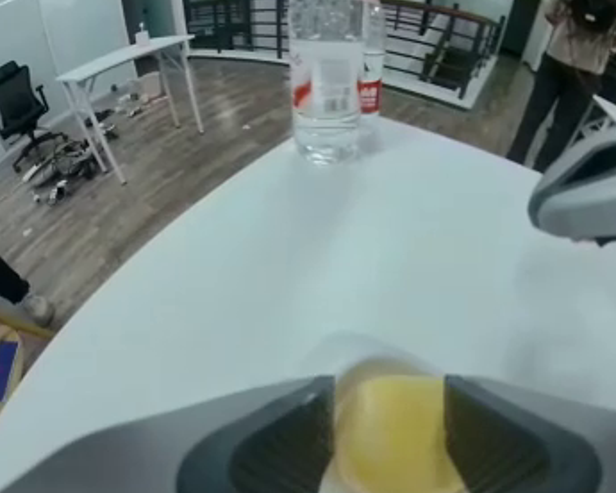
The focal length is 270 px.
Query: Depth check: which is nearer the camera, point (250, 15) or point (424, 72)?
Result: Point (424, 72) is nearer.
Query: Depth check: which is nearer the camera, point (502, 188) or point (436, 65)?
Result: Point (502, 188) is nearer.
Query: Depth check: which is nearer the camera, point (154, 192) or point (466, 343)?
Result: Point (466, 343) is nearer.
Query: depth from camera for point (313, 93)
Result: Maybe 1 ft.
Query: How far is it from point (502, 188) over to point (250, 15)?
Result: 16 ft or so.
